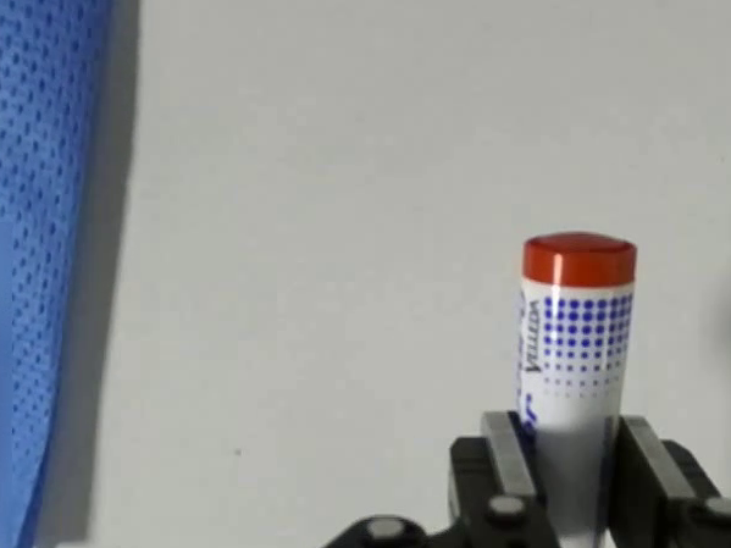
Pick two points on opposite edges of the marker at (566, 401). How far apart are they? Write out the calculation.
True size ≈ 1.8 cm
Endpoints: (518, 398), (619, 405)
Apparent size = sqrt((619 - 518)^2 + (405 - 398)^2) = 101 px
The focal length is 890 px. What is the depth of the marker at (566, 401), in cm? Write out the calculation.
Depth = focal length * true size / apparent size = 890 * 1.8 / 101 = 15.9 cm
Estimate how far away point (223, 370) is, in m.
0.231
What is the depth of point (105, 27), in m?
0.196
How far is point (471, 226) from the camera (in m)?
0.217
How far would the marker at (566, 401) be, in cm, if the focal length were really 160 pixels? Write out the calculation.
Depth = focal length * true size / apparent size = 160 * 1.8 / 101 = 2.9 cm
